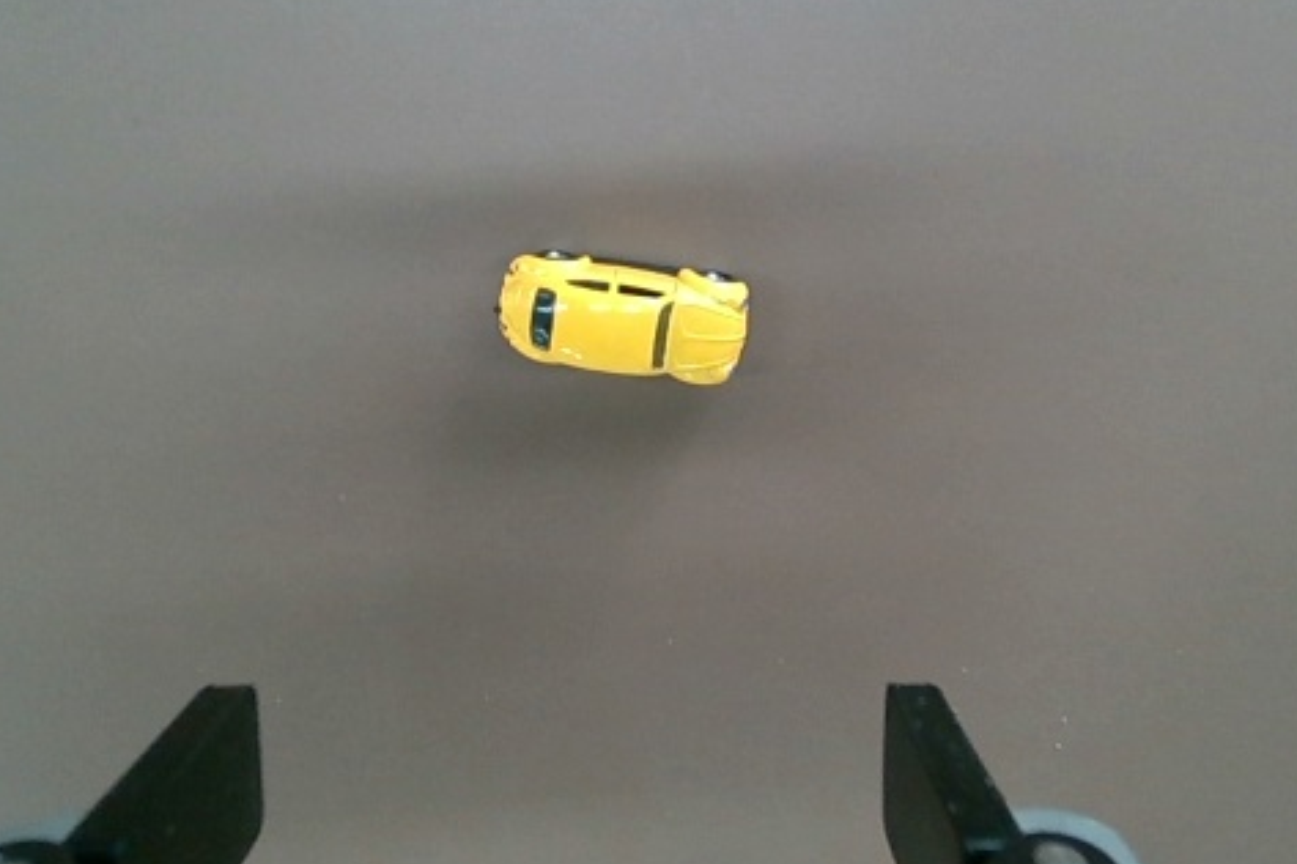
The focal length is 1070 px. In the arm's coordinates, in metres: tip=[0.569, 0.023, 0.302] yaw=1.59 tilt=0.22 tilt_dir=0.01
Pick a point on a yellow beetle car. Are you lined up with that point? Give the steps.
Yellow beetle car: pixel (599, 314)
Where the gripper would land: (618, 234)
Error right in the picture: about -0.007 m
Error up in the picture: about -0.025 m
Picture right, in the arm's axes = (cos(yaw), sin(yaw)) = (cos(1.59), sin(1.59)) = (-0.019, 1.000)
Picture up, in the arm's axes = (-sin(yaw), cos(yaw)) = (-1.000, -0.019)
Move = error right * picture right + error up * picture up = -0.007 * (-0.019, 1.000) + (-0.025) * (-1.000, -0.019) = (0.025, -0.007) m
New position = tip + move = (0.569, 0.023) + (0.025, -0.007) = (0.594, 0.016) m
Length of the move = sqrt(0.025^2 + (-0.007)^2) = 0.026 m
Lined up (within 0.02 m)? 0.026 >= 0.02, so no
